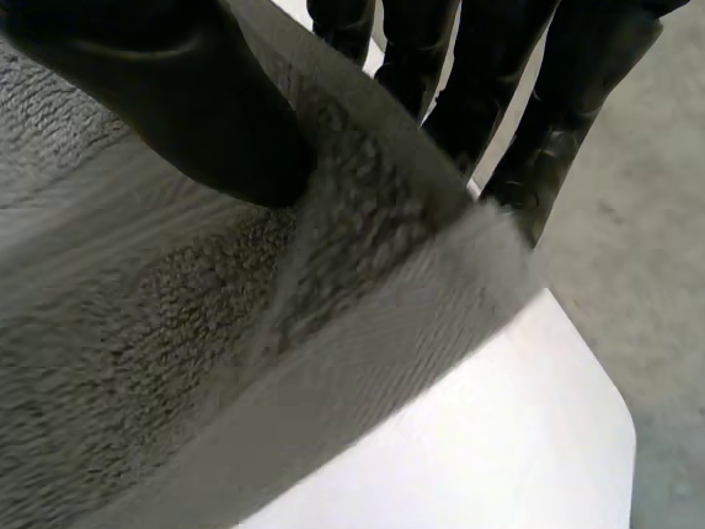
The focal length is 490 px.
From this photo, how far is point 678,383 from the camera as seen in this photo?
55.7 centimetres

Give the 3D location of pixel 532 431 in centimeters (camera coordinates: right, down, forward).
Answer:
(16.6, 15.4, 44.7)

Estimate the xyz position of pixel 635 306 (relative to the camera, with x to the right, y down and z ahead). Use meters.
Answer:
(0.329, 0.049, 0.559)

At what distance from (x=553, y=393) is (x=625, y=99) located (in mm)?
318

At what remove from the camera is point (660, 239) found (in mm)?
526

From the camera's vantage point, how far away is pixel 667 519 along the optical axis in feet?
1.991

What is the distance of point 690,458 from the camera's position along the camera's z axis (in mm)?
572

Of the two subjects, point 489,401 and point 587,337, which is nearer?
point 489,401

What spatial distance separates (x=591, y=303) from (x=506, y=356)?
17.7 centimetres

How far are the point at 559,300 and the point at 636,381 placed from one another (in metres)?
0.131

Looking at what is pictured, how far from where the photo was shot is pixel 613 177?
20.99 inches

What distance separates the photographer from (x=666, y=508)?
0.602 metres

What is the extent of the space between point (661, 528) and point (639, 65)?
56.4 cm

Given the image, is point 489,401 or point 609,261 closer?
point 489,401

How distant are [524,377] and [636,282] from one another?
19.2 centimetres

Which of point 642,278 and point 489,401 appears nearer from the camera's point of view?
point 489,401

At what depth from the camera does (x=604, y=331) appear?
58.5 cm

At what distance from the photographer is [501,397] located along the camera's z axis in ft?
1.460

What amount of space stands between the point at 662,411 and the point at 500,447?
11.57 inches

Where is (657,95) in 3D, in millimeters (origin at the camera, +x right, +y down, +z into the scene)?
(312, -173, 491)

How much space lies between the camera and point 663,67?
48.2 cm
